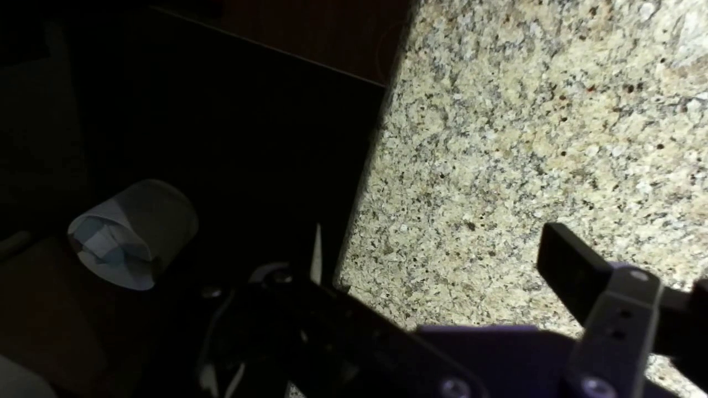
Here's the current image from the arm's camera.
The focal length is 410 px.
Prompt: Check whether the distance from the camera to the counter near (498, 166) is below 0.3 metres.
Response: no

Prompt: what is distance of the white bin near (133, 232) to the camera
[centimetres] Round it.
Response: 150 centimetres

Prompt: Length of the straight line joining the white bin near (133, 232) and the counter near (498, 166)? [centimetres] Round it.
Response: 147 centimetres

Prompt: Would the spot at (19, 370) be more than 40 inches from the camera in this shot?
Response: yes

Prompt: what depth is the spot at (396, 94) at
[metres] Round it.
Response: 0.40 metres

